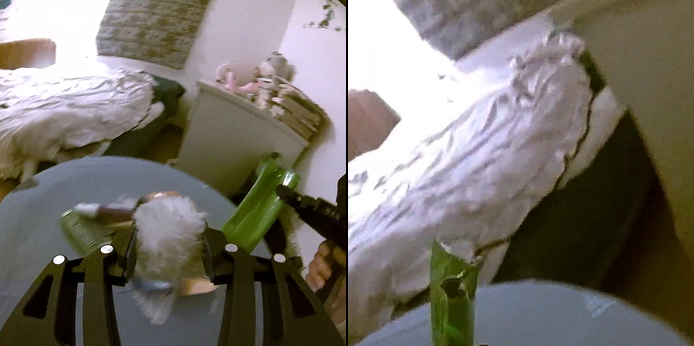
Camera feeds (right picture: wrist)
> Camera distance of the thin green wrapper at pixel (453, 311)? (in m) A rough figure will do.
~0.10 metres
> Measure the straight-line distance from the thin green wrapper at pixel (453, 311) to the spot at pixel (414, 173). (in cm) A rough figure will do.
~167 centimetres
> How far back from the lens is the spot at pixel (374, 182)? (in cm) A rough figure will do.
~213 centimetres
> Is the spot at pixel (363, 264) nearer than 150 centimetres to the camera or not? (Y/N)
Y
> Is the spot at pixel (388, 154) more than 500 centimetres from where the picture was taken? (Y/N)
N
